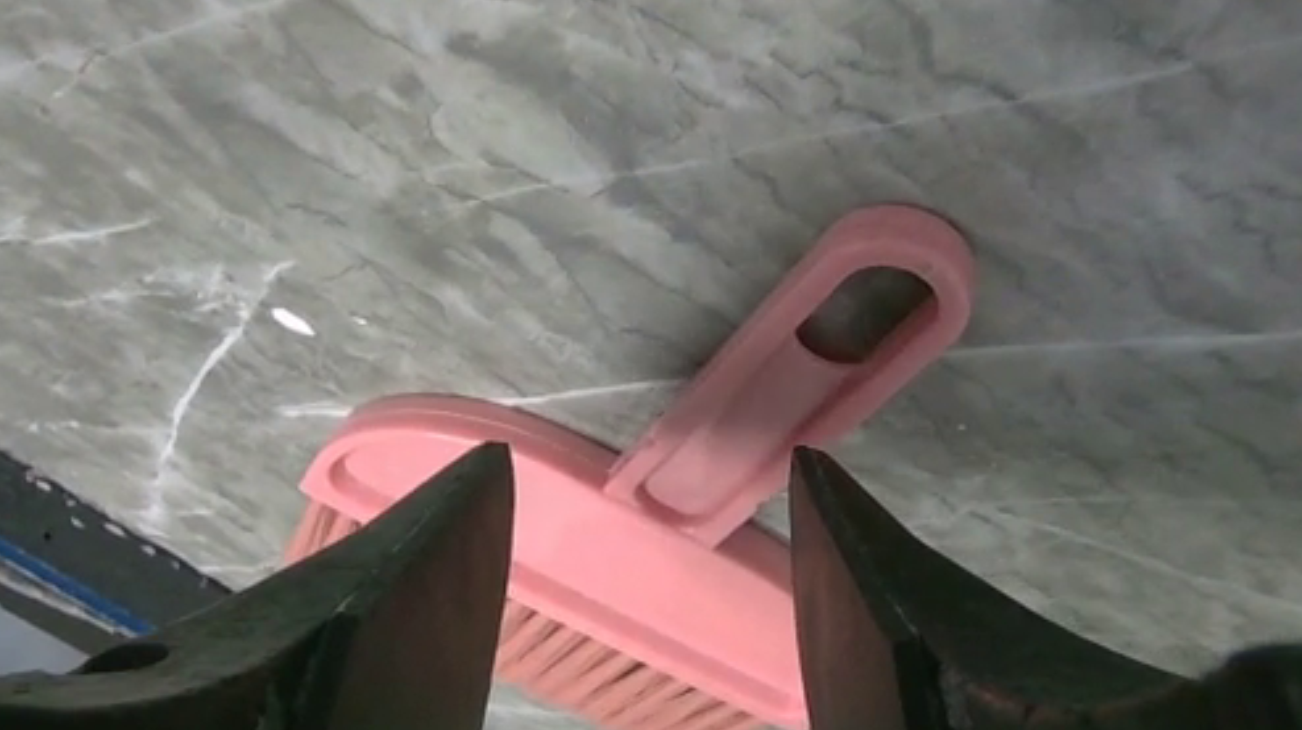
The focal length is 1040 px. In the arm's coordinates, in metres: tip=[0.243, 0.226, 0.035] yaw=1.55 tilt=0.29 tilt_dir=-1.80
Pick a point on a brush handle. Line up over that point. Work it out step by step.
Brush handle: pixel (702, 470)
Spot straight below the gripper: (681, 381)
Offset right in the image ≈ 0.003 m
Offset up in the image ≈ -0.022 m
Image right, in the arm's axes = (cos(yaw), sin(yaw)) = (cos(1.55), sin(1.55)) = (0.021, 1.000)
Image up, in the arm's axes = (-sin(yaw), cos(yaw)) = (-1.000, 0.021)
Move = offset right * image right + offset up * image up = 0.003 * (0.021, 1.000) + (-0.022) * (-1.000, 0.021) = (0.022, 0.003) m
Target = tip + move = (0.243, 0.226) + (0.022, 0.003) = (0.265, 0.229) m
Length of the move = sqrt(0.022^2 + 0.003^2) = 0.022 m
Lined up already (within 0.02 m)? 0.022 >= 0.02, so no
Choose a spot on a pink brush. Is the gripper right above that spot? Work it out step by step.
Pink brush: pixel (649, 596)
Spot straight below the gripper: (681, 381)
Offset right in the image ≈ -0.007 m
Offset up in the image ≈ -0.066 m
Image right, in the arm's axes = (cos(yaw), sin(yaw)) = (cos(1.55), sin(1.55)) = (0.021, 1.000)
Image up, in the arm's axes = (-sin(yaw), cos(yaw)) = (-1.000, 0.021)
Move = offset right * image right + offset up * image up = -0.007 * (0.021, 1.000) + (-0.066) * (-1.000, 0.021) = (0.066, -0.008) m
Target = tip + move = (0.243, 0.226) + (0.066, -0.008) = (0.309, 0.218) m
Length of the move = sqrt(0.066^2 + (-0.008)^2) = 0.066 m
Lined up (within 0.02 m)? 0.066 >= 0.02, so no
